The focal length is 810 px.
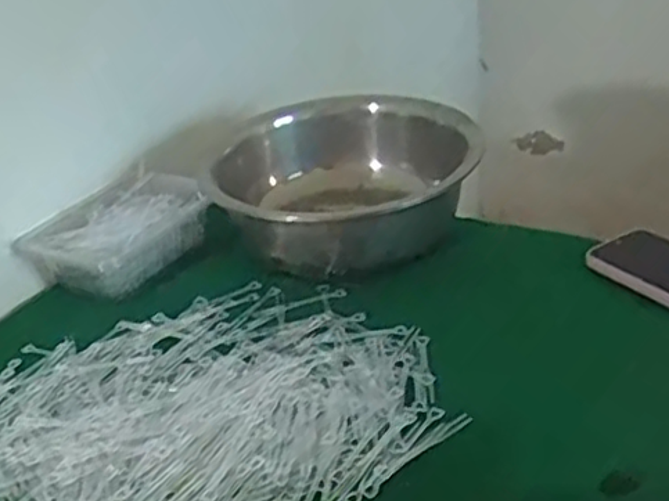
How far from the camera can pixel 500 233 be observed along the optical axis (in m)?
0.77

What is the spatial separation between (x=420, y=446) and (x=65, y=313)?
0.37m

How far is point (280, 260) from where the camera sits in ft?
2.42

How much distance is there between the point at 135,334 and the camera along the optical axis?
686 mm

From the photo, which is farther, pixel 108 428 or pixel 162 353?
pixel 162 353

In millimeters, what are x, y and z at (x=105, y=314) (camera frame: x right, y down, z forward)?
(-209, 59, 734)

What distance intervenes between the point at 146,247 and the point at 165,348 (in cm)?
10.3

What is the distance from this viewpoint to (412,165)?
32.27 inches

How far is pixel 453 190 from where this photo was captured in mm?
794

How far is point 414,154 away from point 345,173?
0.252ft

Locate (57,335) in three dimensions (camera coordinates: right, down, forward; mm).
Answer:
(-246, 75, 710)

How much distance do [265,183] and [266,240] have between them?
0.09m

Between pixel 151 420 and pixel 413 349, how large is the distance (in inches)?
8.14

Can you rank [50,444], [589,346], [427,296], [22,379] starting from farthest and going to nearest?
[427,296], [589,346], [22,379], [50,444]

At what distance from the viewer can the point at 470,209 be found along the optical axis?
76.42 inches

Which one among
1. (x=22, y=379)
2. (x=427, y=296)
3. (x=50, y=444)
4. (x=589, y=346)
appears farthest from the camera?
(x=427, y=296)

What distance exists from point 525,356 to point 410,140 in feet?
0.78

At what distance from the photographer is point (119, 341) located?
2.225ft

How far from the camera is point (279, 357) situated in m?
0.64

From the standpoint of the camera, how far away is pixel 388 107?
0.84 metres

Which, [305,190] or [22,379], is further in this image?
[305,190]

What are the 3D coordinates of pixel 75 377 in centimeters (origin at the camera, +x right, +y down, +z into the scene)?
(-20.8, 10.2, 64.2)

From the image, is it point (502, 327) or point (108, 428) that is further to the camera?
point (502, 327)
